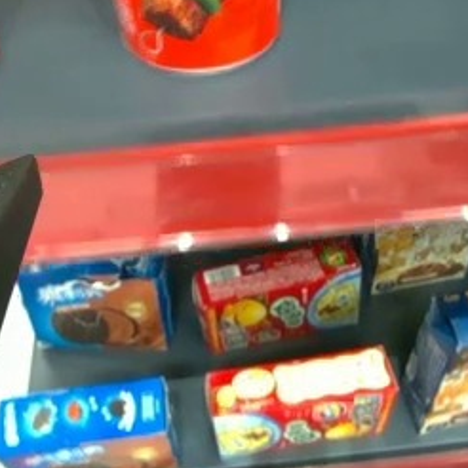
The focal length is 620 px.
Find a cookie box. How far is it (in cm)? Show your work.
Location: (297, 402)
Opposite edges: (211, 416), (396, 388)
Size in the image = √((396 - 211)² + (416 - 388)²) = 187 px
Real size ≈ 14.3 cm
Distance from the camera = focal length · real size / size in the image = 620 · 14.3 / 187 = 47.4 cm
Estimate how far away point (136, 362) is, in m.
0.58
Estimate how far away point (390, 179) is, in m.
0.23
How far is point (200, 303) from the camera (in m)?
0.54
